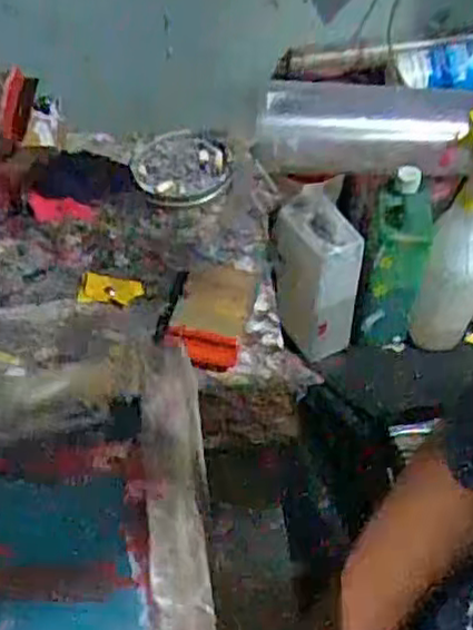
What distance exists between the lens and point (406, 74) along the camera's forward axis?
106.2cm

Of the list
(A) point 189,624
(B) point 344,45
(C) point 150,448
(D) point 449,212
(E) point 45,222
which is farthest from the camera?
(B) point 344,45

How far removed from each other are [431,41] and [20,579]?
0.961 meters

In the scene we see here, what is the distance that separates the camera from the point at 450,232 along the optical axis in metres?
0.873

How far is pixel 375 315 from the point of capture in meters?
0.941

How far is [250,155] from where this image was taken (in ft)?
2.602

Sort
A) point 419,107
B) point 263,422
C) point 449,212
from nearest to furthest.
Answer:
point 263,422 < point 449,212 < point 419,107

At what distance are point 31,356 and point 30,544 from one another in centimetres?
23.4

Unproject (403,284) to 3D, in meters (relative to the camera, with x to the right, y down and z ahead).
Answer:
(0.194, -0.034, 0.909)

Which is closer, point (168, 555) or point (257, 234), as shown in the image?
point (168, 555)

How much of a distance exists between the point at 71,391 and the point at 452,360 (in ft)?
2.152

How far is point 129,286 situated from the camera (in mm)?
675

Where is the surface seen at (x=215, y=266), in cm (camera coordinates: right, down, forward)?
(-1.9, -4.1, 67.2)

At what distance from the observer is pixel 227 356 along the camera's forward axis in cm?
61.3

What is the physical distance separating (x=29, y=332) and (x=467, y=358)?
23.19 inches

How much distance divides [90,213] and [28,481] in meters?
0.340

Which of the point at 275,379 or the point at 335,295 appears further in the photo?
the point at 335,295

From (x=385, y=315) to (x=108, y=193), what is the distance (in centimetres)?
38.7

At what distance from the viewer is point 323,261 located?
839 millimetres

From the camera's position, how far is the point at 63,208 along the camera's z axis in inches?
27.93

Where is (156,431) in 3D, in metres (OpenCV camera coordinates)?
(-0.045, 0.066, 0.423)

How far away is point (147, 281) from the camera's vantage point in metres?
0.682
